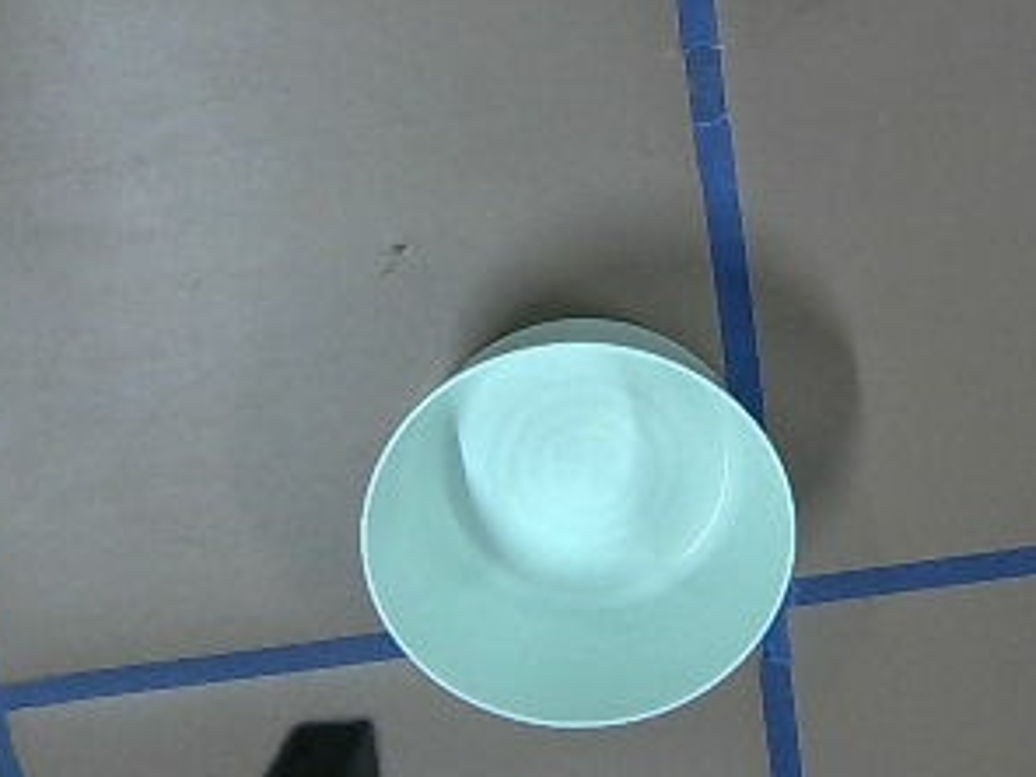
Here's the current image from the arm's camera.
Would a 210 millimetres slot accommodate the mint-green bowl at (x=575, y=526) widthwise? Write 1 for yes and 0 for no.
1
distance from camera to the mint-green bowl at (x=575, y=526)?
It's 48.9 centimetres away.
